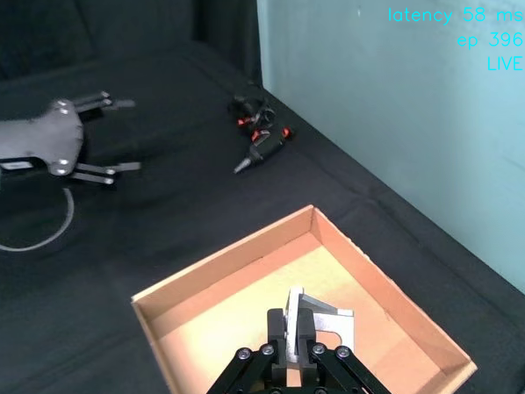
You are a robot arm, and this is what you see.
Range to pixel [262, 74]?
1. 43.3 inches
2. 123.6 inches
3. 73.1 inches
1.

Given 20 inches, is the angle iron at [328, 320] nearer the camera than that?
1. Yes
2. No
1.

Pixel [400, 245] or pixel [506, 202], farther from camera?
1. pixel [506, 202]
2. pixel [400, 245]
1.

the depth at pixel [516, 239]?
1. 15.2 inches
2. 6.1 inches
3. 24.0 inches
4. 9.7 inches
3.

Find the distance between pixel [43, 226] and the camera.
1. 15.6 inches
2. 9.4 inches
1.

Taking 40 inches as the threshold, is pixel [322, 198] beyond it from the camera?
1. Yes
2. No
2.

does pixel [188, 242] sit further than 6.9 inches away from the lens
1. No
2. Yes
2.

